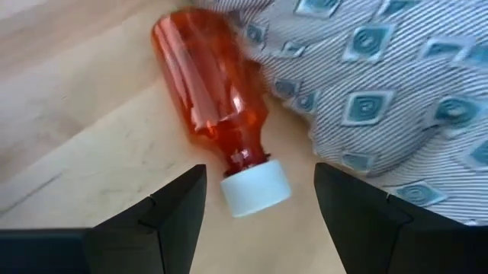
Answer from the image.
EE-frame delta to the teal snowflake-patterned cloth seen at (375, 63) ... right: 4.4 cm / up: 4.8 cm / forward: 1.0 cm
